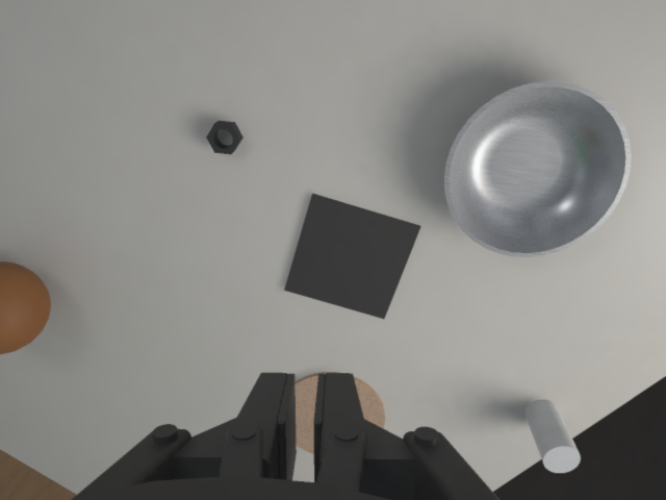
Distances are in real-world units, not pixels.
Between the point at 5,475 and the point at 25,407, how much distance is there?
122.2 cm

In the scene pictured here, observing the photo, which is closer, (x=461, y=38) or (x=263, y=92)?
(x=461, y=38)

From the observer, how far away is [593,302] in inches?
14.87

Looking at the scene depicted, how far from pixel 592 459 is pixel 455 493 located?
2.484 ft

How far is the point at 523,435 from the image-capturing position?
43.2 centimetres

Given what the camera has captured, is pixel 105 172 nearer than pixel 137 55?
No

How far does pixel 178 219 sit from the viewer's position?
1.219 feet

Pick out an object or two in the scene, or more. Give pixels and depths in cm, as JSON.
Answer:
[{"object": "bowl", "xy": [537, 169], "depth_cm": 33.6}, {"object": "tile", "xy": [350, 256], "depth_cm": 37.2}, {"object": "nut", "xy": [215, 141], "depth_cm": 34.0}, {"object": "cylinder", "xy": [552, 436], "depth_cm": 38.1}]

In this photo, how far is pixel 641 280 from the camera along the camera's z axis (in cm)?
36.8

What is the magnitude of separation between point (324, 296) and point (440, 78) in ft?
0.56

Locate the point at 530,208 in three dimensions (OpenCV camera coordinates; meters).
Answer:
(0.132, -0.027, 0.347)

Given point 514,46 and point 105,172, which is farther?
point 105,172

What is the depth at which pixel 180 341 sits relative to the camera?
41.5 centimetres

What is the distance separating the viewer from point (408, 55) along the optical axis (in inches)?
12.48

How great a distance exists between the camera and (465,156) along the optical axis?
1.078 ft

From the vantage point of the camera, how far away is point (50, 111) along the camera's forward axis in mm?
345

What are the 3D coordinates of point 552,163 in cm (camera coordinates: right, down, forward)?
(14.1, -5.6, 33.4)

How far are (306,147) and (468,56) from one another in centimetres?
11.5
